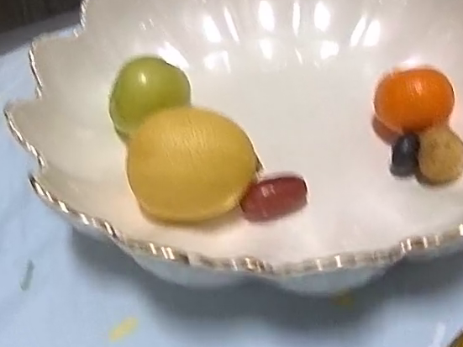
the yellow lemon @ (187, 158) aperture needed (centimeters): 6.1
the green fruit @ (150, 86) camera distance (centimeters): 26.8
farther target (the yellow lemon @ (187, 158), the white scalloped bowl @ (286, 40)): white scalloped bowl
